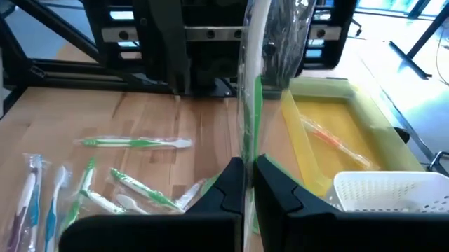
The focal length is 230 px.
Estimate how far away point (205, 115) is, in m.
0.472
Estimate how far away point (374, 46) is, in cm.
274.1
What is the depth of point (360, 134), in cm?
48.6
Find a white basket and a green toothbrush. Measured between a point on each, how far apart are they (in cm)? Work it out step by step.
White basket: pixel (412, 192), depth ≈ 36.5 cm
Green toothbrush: pixel (97, 142), depth ≈ 39.1 cm
Offset across the image ≈ 53.0 cm
Depth offset = 39.1 − 36.5 = 2.6 cm
Distance = √(offset across the image² + depth offset²) = √(53.0² + 2.6²) = 53.1 cm
